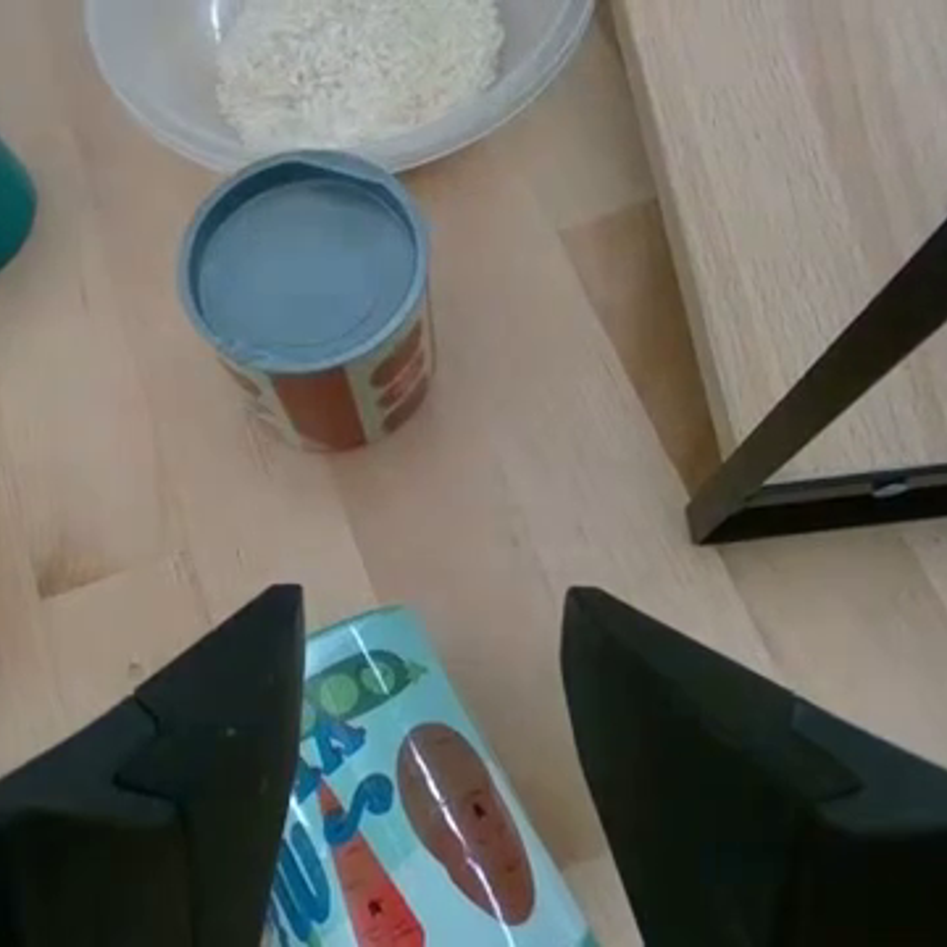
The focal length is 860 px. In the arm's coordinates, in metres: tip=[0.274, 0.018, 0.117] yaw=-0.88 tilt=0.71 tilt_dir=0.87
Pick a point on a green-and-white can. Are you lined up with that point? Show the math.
Green-and-white can: pixel (390, 793)
Spot straight below the gripper: (473, 703)
Offset right in the picture ≈ -0.015 m
Offset up in the picture ≈ -0.021 m
Picture right, in the arm's axes = (cos(yaw), sin(yaw)) = (cos(-0.88), sin(-0.88)) = (0.637, -0.771)
Picture up, in the arm's axes = (-sin(yaw), cos(yaw)) = (0.771, 0.637)
Move = offset right * picture right + offset up * picture up = -0.015 * (0.637, -0.771) + (-0.021) * (0.771, 0.637) = (-0.026, -0.002) m
New position = tip + move = (0.274, 0.018) + (-0.026, -0.002) = (0.248, 0.016) m
Distance to move = sqrt((-0.026)^2 + (-0.002)^2) = 0.026 m
Lined up (within 0.02 m)? 0.026 >= 0.02, so no
